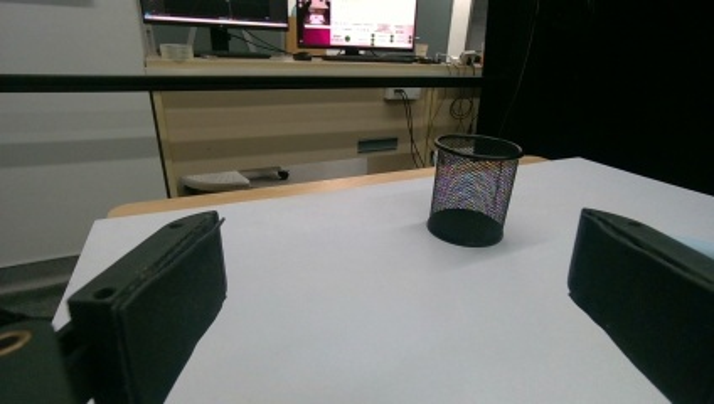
Find the true width of the cup at 474,191.
1. 1.9 in
2. 5.0 in
3. 8.2 in
4. 3.1 in
4. 3.1 in
Need the cup at 474,191's length.
1. 8.8 in
2. 1.6 in
3. 4.9 in
4. 2.8 in
3. 4.9 in
From this vantage point, how far off is the cup at 474,191?
1. 14.0 in
2. 4.1 in
3. 2.2 in
4. 7.6 in
1. 14.0 in
